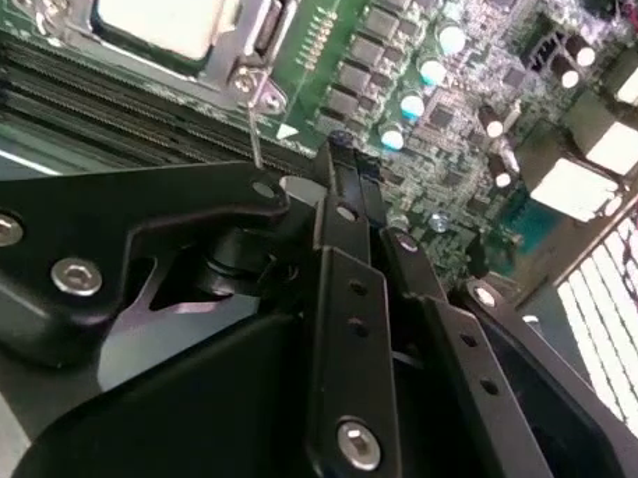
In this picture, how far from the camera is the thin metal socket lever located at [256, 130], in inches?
8.3 inches from the camera.

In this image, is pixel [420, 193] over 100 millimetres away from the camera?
yes

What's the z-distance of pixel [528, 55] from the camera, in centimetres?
Maybe 17.7 centimetres.

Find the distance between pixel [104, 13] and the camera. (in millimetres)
Approximately 178 millimetres.

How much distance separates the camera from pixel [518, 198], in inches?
It's roughly 8.6 inches from the lens.

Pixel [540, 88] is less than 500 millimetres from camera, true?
yes

